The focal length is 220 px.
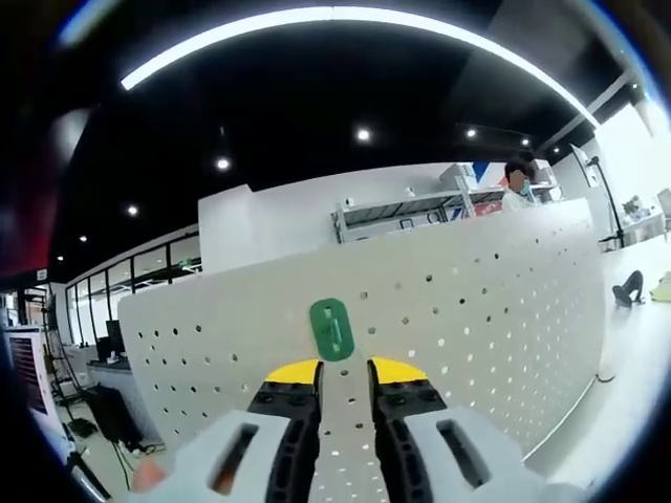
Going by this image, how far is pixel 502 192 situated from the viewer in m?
2.430

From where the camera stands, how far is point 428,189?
9.511 ft

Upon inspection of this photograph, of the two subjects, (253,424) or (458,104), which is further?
(458,104)

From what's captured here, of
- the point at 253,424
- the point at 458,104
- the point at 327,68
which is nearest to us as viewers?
the point at 253,424

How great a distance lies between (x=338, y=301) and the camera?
0.149 meters

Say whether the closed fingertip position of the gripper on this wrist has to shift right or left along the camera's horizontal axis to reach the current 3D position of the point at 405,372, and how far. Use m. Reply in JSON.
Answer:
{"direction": "right", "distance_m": 0.030}

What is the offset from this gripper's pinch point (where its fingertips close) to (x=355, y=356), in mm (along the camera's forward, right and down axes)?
(21, 13, 20)

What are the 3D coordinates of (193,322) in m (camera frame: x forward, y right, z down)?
(0.140, -0.115, 0.051)

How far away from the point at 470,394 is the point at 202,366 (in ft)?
0.747

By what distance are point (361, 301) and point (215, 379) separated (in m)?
0.132

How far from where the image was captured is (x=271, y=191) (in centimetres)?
268.1

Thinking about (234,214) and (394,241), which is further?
(234,214)

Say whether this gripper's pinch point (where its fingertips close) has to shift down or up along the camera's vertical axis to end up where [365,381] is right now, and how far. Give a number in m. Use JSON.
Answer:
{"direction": "down", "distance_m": 0.041}

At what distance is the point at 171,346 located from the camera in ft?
0.441

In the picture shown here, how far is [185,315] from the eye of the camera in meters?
0.140

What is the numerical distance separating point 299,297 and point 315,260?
0.028 meters

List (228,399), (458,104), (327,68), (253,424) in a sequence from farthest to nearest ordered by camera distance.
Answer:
(458,104) > (327,68) > (228,399) > (253,424)

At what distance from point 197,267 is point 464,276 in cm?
357.9

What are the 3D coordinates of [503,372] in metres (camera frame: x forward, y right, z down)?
(0.149, 0.157, 0.112)

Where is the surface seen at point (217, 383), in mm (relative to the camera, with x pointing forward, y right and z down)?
(134, -97, 99)

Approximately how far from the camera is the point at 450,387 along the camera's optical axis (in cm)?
14.5

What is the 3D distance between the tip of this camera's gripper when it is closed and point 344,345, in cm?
2.4

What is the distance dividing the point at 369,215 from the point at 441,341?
231.5cm

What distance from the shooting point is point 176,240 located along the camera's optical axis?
295.0 cm

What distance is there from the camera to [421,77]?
1.683 metres

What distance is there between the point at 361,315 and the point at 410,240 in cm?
6.6
